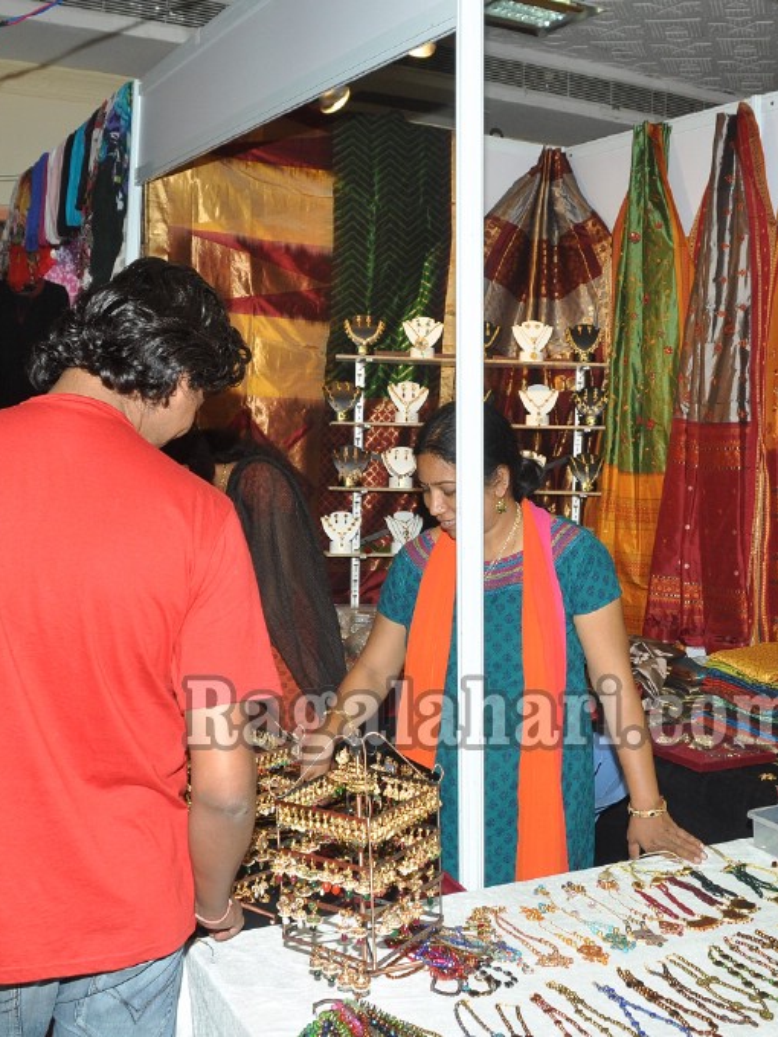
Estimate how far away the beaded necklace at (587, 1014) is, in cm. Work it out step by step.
Opposite edges: (537, 1003), (630, 1003)
Actual span ~ 12.2 cm
Span in pixels = 630 - 537 = 93 px
Focal length ~ 1140 px
Depth = focal length * actual span / span in pixels = 1140 * 12.2 / 93 = 149.5 cm
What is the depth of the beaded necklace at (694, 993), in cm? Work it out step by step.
Opposite edges: (631, 973), (772, 1019)
Actual span ~ 19.7 cm
Span in pixels = sqrt((772 - 631)**2 + (1019 - 973)**2) = 148 px
Depth = focal length * actual span / span in pixels = 1140 * 19.7 / 148 = 151.7 cm
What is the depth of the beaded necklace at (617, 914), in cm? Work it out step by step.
Opposite edges: (571, 884), (660, 944)
Actual span ~ 16.4 cm
Span in pixels = sqrt((660 - 571)**2 + (944 - 884)**2) = 107 px
Depth = focal length * actual span / span in pixels = 1140 * 16.4 / 107 = 174.7 cm
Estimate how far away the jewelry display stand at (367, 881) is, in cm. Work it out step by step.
Opposite edges: (354, 739), (366, 992)
Actual span ~ 35.8 cm
Span in pixels = sqrt((366 - 354)**2 + (992 - 739)**2) = 253 px
Depth = focal length * actual span / span in pixels = 1140 * 35.8 / 253 = 161.3 cm
